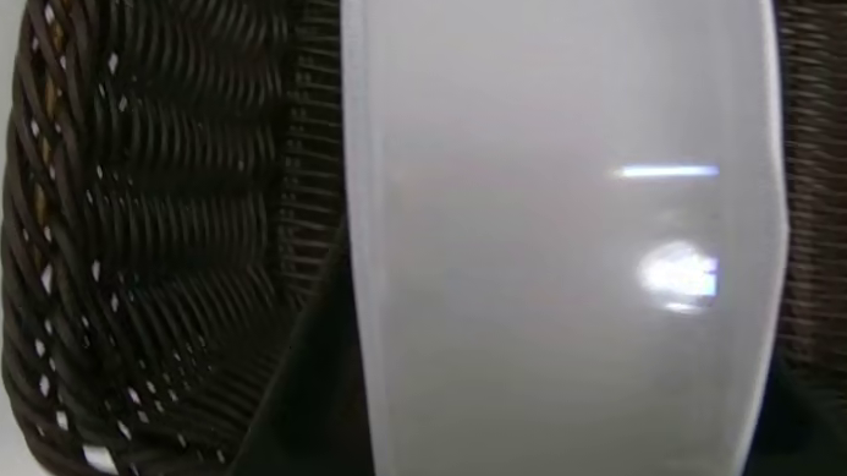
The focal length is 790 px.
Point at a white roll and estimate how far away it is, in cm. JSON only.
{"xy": [562, 201], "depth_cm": 7.0}
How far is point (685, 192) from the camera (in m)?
0.071
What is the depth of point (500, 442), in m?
0.076
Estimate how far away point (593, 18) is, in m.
0.074
